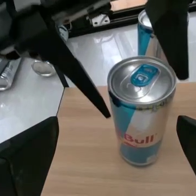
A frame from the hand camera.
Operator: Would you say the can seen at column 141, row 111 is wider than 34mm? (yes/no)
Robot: yes
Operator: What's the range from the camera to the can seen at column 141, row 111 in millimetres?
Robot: 128
